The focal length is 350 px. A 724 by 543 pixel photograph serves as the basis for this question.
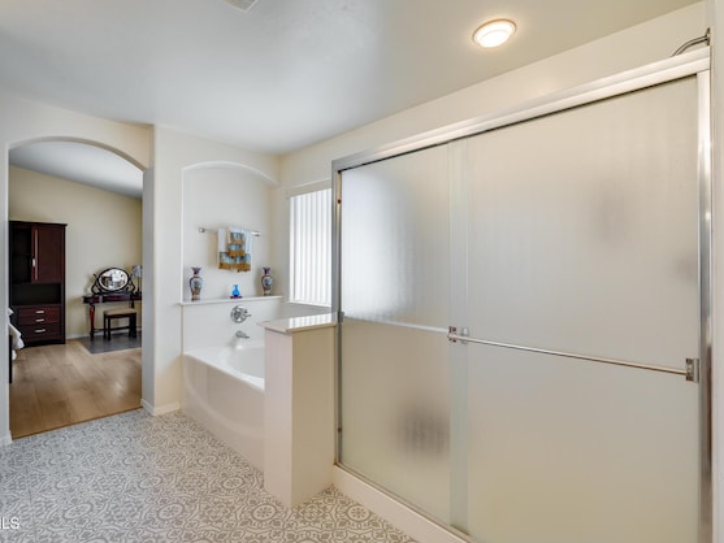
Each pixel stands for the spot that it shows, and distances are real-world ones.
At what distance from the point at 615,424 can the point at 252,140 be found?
3433mm

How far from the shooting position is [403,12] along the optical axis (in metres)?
1.69

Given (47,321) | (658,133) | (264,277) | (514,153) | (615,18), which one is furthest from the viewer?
(47,321)

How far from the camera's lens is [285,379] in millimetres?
1894

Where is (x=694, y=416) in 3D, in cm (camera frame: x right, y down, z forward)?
(95, 41, 107)

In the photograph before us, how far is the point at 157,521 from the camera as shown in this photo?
1755 mm

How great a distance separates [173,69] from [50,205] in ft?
18.5

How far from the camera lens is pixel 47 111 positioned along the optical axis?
258cm

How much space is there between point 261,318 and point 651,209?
3.44 m

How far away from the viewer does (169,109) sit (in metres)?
2.69

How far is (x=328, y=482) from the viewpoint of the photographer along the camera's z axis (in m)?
2.07

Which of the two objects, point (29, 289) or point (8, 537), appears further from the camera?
point (29, 289)

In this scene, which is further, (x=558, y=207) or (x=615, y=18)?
(x=615, y=18)

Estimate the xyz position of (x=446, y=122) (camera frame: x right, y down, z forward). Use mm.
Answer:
(594, -1062, 2563)

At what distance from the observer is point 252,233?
394 cm

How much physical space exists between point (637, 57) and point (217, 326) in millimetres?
3596

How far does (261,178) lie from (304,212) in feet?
2.32

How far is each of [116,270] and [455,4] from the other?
23.6 feet

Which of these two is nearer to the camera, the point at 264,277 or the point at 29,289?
the point at 264,277

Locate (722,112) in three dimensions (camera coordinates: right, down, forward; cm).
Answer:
(89, -39, 93)

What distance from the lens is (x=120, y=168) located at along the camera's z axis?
16.0 feet

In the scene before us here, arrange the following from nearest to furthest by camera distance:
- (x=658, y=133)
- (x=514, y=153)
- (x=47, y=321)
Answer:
(x=658, y=133)
(x=514, y=153)
(x=47, y=321)

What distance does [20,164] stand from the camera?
17.7ft
